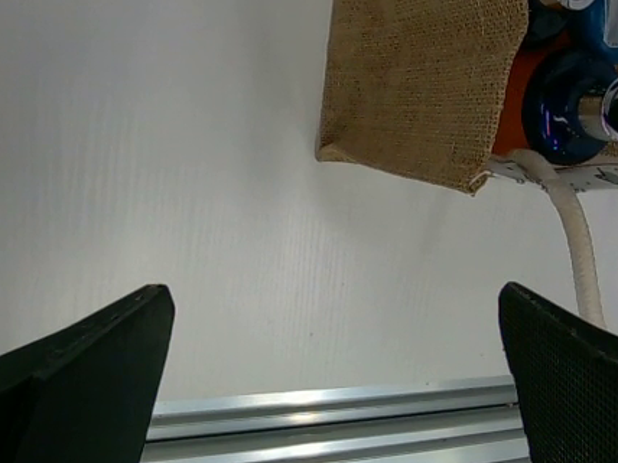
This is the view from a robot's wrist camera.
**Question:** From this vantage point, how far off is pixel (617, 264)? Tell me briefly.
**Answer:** The camera is separated from pixel (617, 264) by 48.9 centimeters.

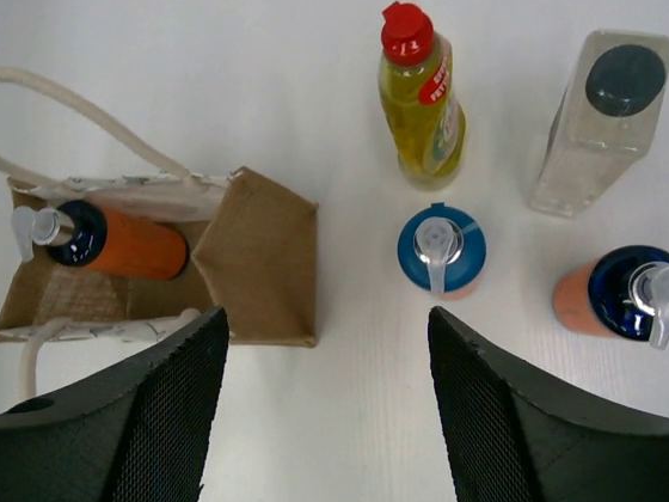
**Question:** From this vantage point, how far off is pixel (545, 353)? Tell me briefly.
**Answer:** The camera is separated from pixel (545, 353) by 39.3 centimeters.

